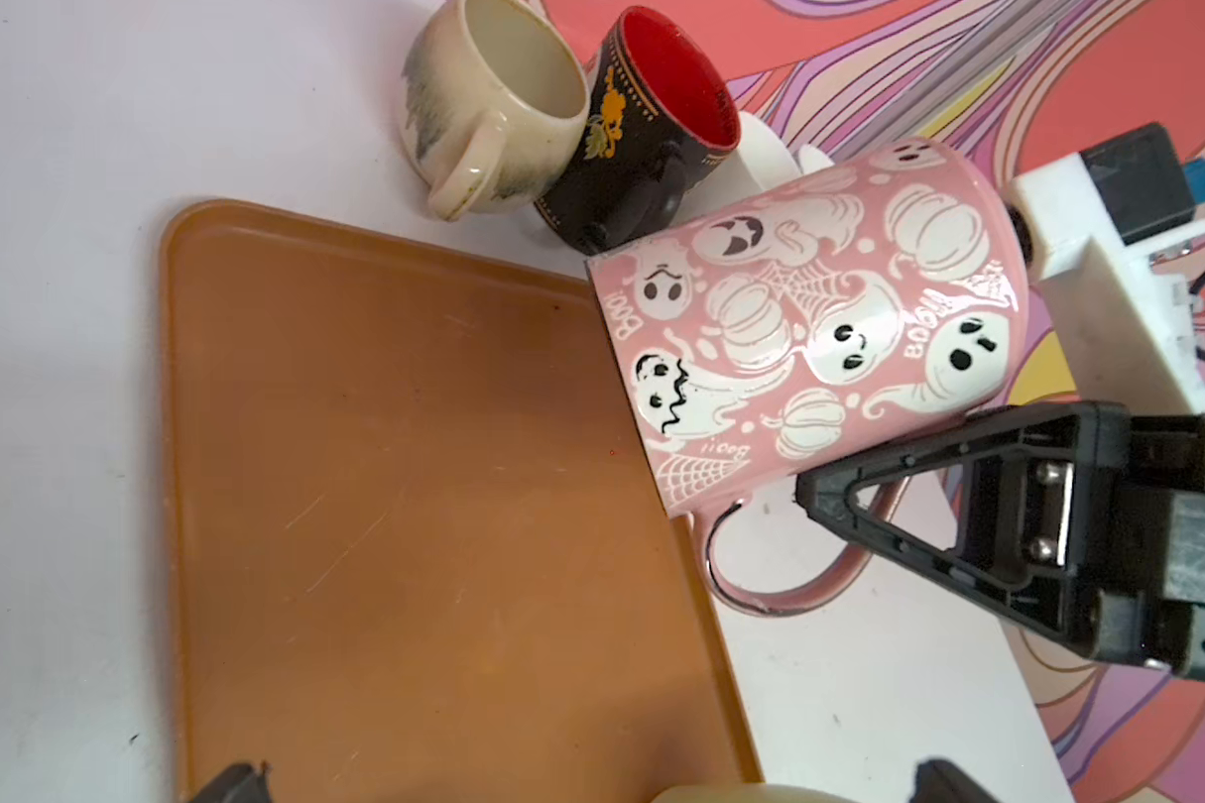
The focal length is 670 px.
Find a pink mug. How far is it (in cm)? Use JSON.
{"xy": [816, 322], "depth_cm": 18.8}
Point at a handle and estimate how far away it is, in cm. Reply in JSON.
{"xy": [466, 181], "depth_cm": 32.5}
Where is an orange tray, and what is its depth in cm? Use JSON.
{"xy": [446, 631], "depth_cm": 29.1}
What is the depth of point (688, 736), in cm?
35.1
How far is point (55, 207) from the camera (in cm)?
26.4
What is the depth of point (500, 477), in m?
0.341
